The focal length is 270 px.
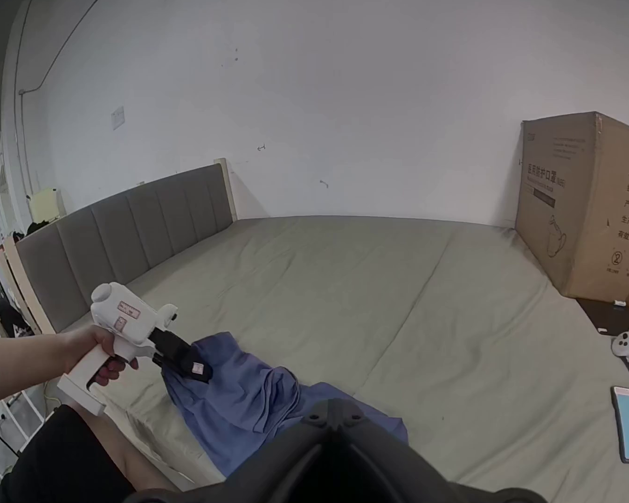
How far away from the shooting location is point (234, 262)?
920mm

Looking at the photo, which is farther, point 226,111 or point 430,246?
point 226,111

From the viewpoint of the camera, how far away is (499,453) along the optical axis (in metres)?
0.22

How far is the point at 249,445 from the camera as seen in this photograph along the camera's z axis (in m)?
0.28

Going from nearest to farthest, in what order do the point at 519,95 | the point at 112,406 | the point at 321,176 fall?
the point at 112,406 → the point at 519,95 → the point at 321,176

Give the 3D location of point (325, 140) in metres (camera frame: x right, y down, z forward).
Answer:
(0.048, -0.545, 1.231)

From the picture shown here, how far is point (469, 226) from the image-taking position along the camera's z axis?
1043mm

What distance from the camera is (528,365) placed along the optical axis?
0.34m

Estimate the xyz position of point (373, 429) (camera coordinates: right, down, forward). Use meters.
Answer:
(0.019, 0.059, 0.073)

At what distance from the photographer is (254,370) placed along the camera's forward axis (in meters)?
0.38

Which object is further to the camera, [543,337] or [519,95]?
[519,95]

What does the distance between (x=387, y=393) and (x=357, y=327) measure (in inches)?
6.85

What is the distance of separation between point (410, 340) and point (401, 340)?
0.054ft

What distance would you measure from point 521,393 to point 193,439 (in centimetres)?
52.3

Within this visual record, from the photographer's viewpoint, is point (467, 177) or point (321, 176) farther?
point (321, 176)

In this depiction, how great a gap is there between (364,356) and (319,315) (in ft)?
0.52

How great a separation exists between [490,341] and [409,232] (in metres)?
0.64

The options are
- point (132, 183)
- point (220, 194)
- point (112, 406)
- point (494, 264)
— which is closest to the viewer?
point (112, 406)

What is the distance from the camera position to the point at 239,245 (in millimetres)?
1092

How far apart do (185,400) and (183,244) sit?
1.01 m

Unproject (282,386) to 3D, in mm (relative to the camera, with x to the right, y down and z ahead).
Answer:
(-50, 196, 351)

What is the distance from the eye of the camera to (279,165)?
4.512ft

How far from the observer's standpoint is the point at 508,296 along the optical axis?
1.749 ft
